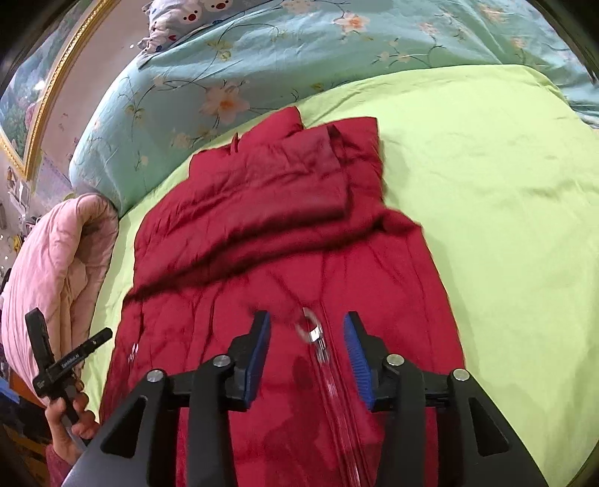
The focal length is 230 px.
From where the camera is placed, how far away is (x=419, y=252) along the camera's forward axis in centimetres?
15.9

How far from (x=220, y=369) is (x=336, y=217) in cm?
15.5

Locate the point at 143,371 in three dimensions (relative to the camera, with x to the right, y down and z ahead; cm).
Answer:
(-21.9, 15.7, 23.0)

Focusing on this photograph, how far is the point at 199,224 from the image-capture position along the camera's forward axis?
0.840 feet

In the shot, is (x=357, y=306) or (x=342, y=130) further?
(x=342, y=130)

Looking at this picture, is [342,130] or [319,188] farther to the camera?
[342,130]

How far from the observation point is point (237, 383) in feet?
0.23

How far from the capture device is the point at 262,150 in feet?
0.84

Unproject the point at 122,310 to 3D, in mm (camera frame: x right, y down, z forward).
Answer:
(-349, 104, 335)

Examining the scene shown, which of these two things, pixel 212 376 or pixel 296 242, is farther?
pixel 296 242

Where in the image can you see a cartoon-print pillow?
(195, 14)

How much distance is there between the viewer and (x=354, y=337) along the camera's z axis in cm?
9.8

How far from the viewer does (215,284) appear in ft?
0.86

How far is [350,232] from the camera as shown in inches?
7.57

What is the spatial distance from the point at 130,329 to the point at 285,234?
0.32 meters

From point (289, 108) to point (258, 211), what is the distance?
0.28 m

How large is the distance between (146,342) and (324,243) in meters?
0.28

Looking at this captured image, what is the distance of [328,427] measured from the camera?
11.4cm
